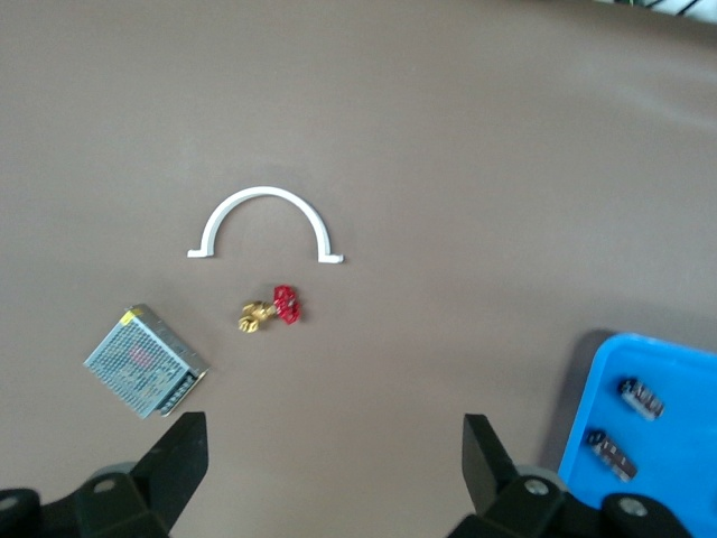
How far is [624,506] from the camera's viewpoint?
0.096 metres

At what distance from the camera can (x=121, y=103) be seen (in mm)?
575

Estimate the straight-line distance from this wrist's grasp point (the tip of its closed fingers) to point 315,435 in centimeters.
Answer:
45.9

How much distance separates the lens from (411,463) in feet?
1.916

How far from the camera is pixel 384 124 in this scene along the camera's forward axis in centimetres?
54.9

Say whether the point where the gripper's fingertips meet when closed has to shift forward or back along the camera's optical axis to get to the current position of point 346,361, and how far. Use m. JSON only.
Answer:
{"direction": "forward", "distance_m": 0.415}

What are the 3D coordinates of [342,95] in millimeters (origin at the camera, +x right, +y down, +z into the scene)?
(-25, -226, 551)

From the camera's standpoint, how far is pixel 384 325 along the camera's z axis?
1.874ft

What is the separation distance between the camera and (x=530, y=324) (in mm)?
555

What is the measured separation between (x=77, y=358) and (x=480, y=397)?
0.562m

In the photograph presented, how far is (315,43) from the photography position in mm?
548

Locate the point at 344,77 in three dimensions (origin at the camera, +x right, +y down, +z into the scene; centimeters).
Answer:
(-2.2, -24.8, 54.8)

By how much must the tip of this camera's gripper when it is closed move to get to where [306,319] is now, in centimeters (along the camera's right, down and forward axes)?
(-6.4, -0.1, 41.5)

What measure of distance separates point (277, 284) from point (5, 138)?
427 mm

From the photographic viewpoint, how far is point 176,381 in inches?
22.26

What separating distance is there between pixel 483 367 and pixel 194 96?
51.8 centimetres

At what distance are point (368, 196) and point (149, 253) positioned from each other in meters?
0.308

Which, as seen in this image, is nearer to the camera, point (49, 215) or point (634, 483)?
point (634, 483)

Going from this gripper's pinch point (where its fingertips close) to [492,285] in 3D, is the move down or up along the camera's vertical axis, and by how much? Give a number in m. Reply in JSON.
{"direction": "up", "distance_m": 0.048}

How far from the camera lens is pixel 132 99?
1.881ft

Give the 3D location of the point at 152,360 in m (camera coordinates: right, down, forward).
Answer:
(-0.274, 0.113, 0.565)

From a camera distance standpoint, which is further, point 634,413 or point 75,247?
point 75,247

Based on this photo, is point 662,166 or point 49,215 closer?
point 662,166

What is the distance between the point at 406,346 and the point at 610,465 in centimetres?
29.0

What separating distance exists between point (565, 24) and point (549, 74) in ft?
0.201
